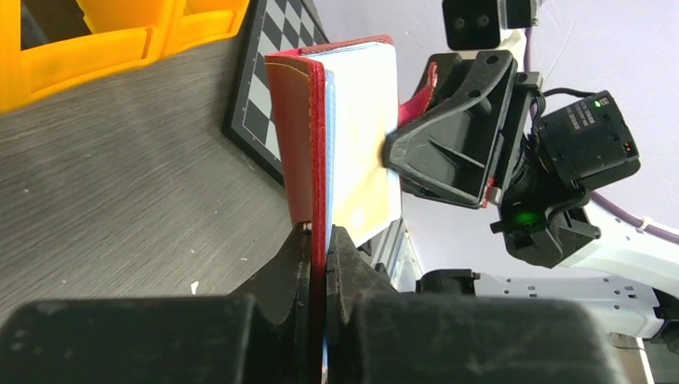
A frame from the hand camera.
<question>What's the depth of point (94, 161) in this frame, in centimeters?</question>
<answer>about 24.6cm</answer>
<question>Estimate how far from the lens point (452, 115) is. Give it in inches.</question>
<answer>about 9.1in</answer>
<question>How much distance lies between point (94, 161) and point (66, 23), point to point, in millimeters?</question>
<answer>about 89mm</answer>
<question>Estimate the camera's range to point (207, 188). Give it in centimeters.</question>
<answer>about 33.7cm</answer>
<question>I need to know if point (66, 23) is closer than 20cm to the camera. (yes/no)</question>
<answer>no</answer>
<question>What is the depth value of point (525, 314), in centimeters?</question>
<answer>about 3.4cm</answer>
